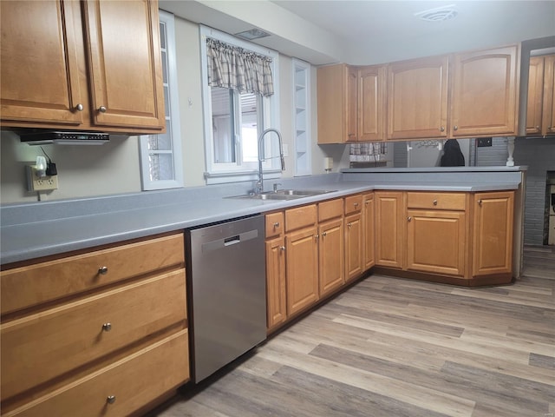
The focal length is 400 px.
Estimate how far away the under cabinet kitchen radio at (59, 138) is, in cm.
171.0
